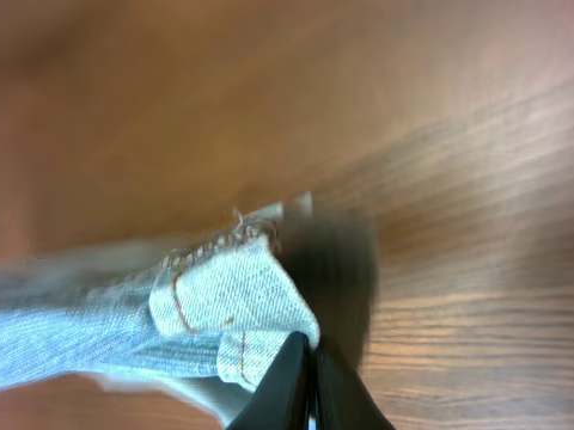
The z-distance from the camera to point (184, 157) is 410 millimetres.
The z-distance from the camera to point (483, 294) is 259 millimetres.
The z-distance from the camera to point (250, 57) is 354 millimetres.
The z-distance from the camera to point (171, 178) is 422 millimetres.
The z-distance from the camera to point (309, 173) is 329 millimetres.
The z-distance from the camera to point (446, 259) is 271 millimetres.
